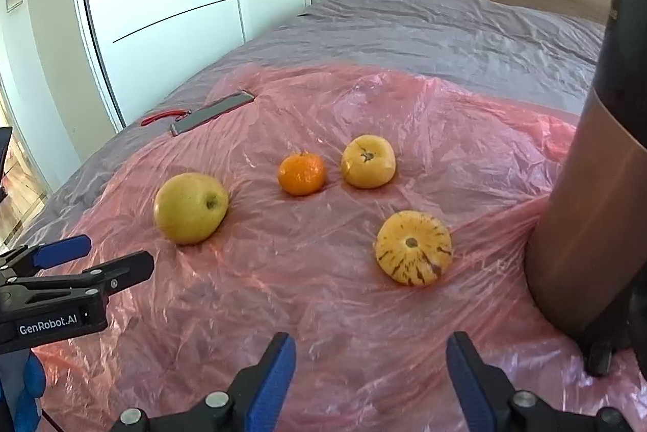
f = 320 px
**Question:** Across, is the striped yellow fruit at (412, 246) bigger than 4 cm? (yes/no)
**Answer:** yes

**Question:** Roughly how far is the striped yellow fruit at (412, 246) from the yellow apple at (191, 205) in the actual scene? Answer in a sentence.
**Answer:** As the crow flies, the striped yellow fruit at (412, 246) to the yellow apple at (191, 205) is 18.9 cm.

